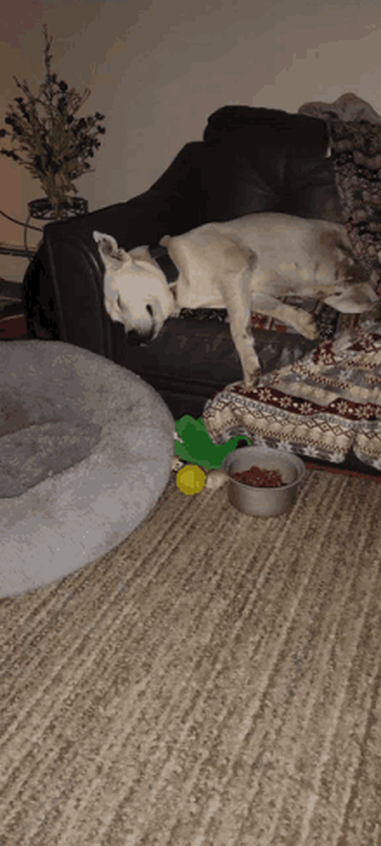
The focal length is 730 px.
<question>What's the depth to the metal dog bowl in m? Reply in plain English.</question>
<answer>It's 1.71 metres away.</answer>
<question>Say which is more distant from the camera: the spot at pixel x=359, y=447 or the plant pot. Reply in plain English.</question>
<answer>I think the plant pot.</answer>
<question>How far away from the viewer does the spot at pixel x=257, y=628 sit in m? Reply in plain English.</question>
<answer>Maybe 1.48 metres.</answer>
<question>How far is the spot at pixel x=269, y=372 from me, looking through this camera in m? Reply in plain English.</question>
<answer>Roughly 1.84 metres.</answer>
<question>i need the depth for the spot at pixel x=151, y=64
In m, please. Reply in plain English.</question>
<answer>That's 2.70 metres.</answer>
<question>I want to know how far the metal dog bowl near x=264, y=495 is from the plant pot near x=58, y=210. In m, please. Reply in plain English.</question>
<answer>approx 1.61 metres</answer>
